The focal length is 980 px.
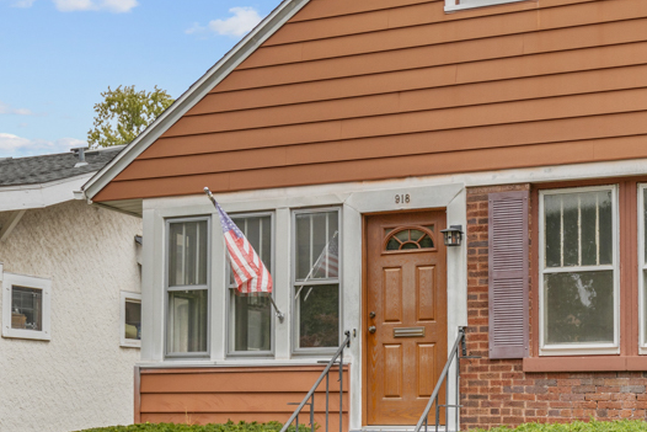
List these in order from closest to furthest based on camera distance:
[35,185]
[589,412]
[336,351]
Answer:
1. [589,412]
2. [336,351]
3. [35,185]

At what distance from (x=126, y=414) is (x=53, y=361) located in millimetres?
1750

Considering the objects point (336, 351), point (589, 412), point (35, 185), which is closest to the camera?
point (589, 412)

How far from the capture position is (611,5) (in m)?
8.22

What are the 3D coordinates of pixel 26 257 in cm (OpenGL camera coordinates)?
(-388, -58, -1383)

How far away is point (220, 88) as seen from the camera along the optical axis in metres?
10.1

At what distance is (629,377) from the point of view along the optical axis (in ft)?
25.0

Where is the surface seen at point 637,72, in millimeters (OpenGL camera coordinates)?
(2637, 1224, -8011)

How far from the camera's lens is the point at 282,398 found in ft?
30.4

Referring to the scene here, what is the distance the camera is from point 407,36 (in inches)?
362

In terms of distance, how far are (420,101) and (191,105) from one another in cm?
249

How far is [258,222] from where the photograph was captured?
9.84 m

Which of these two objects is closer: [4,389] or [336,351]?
[336,351]

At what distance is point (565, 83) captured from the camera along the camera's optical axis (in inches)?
327

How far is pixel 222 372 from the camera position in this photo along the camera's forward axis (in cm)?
967

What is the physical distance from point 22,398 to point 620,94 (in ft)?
30.2

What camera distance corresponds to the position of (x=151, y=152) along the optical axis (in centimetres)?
1041

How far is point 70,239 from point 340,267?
6.56 m

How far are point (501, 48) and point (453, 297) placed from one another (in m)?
2.25

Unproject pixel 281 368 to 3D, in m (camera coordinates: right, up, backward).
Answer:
(-0.39, -1.44, -9.35)

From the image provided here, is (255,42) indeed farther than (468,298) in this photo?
Yes

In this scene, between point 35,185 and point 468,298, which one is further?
point 35,185

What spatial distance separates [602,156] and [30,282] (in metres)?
8.61
